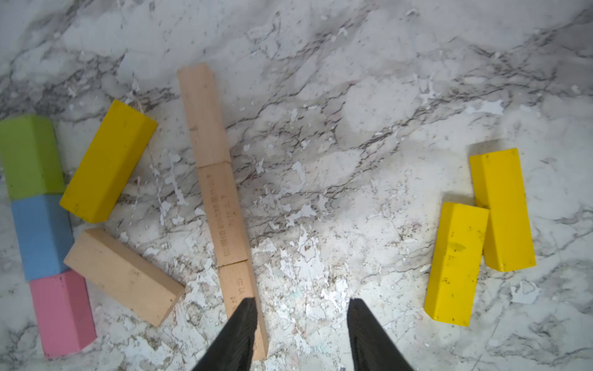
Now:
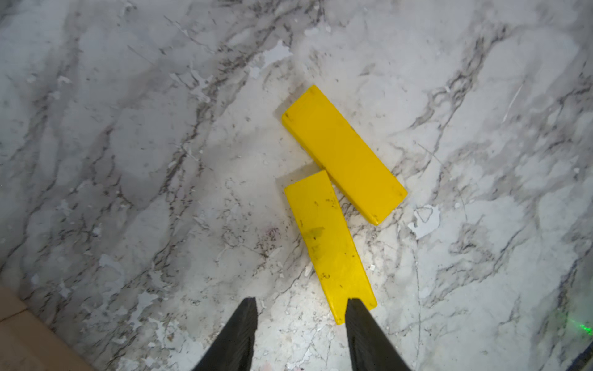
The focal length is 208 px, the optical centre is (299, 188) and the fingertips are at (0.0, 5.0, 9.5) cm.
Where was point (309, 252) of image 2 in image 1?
[441, 257]
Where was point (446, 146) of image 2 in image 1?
[572, 251]
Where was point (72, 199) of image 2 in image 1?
[301, 112]
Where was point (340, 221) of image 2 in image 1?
[478, 251]
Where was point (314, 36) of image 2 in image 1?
[525, 113]
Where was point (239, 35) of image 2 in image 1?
[474, 78]
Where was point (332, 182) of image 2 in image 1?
[488, 221]
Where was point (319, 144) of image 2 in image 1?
[496, 190]
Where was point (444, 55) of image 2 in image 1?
out of view
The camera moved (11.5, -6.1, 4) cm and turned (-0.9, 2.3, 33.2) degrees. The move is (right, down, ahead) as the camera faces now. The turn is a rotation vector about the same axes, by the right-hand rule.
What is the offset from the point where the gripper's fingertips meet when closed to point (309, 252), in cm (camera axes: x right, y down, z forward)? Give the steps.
In image 1: (441, 257)
Lens distortion: small
Corrected for the turn = (441, 257) rotated by (0.9, -2.3, -33.2) degrees = (442, 168)
Disparity in x = 442 − 309 = 133 px
Pixels from centre = 442 − 299 = 143 px
Depth = (focal length × move right − pixels from centre × move ahead) / disparity = (208 × 11.5 − 143 × 4) / 133 = (2392 − 572) / 133 = 1820 / 133 = 13.7 cm
Right of the camera ≈ 0.7 cm
Down from the camera ≈ 3.9 cm
From the fingertips = (right, down, depth) − fingertips = (0.7, 3.9, 13.7) − (0.0, 5.0, 9.5) = (0.7, -1.1, 4.2) cm
Between the fingers? no
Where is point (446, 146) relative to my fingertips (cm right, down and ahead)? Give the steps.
In image 1: (572, 251)
Lens distortion: small
Corrected for the turn = (572, 251) rotated by (0.9, -2.3, -33.2) degrees = (541, 95)
Disparity in x = 541 − 446 = 95 px
Pixels from centre = 541 − 299 = 242 px
Depth = (focal length × move right − pixels from centre × move ahead) / disparity = (208 × 11.5 − 242 × 4) / 95 = (2392 − 968) / 95 = 1424 / 95 = 15.0 cm
Right of the camera = (x − centre x) × depth / focal length = (446 − 299) × 15.0 / 208 = 10.6 cm
Down from the camera = (y − centre y) × depth / focal length = (146 − 188) × 15.0 / 208 = -3.0 cm
From the fingertips = (right, down, depth) − fingertips = (10.6, -3.0, 15.0) − (0.0, 5.0, 9.5) = (10.6, -8.0, 5.5) cm
Between the fingers? no
